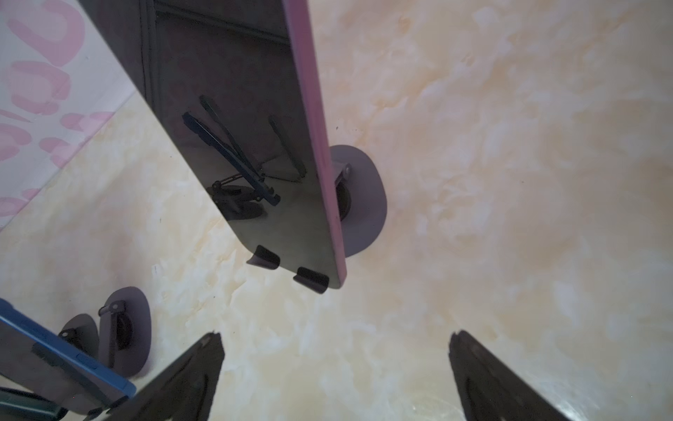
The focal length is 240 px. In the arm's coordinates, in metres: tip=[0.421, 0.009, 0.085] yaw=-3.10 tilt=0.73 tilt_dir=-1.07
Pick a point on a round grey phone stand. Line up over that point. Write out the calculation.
Round grey phone stand: pixel (361, 192)
Where the gripper would land: (371, 307)
Gap right in the image ≈ -0.005 m
Gap up in the image ≈ 0.076 m
Image right, in the arm's axes = (cos(yaw), sin(yaw)) = (cos(-3.10), sin(-3.10)) = (-0.999, -0.042)
Image up, in the arm's axes = (-sin(yaw), cos(yaw)) = (0.042, -0.999)
Move = gap right × image right + gap up × image up = -0.005 × (-0.999, -0.042) + 0.076 × (0.042, -0.999) = (0.008, -0.076) m
Goal = tip + move = (0.421, 0.009) + (0.008, -0.076) = (0.429, -0.067) m
Length of the move = √(0.008² + (-0.076)²) = 0.076 m
Lined up before the move (within 0.02 m)? 0.076 ≥ 0.02, so no
